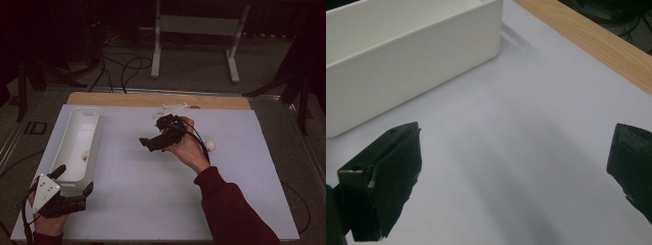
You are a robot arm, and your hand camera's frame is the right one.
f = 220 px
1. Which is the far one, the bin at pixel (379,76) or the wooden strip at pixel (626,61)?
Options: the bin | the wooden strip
the wooden strip
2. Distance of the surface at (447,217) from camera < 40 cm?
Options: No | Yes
Yes
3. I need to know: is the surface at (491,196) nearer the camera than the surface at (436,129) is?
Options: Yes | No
Yes
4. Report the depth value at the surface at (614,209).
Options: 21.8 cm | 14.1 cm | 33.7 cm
21.8 cm
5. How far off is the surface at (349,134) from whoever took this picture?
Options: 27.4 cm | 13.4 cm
27.4 cm
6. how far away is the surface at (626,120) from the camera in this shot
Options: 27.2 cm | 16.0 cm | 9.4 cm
27.2 cm
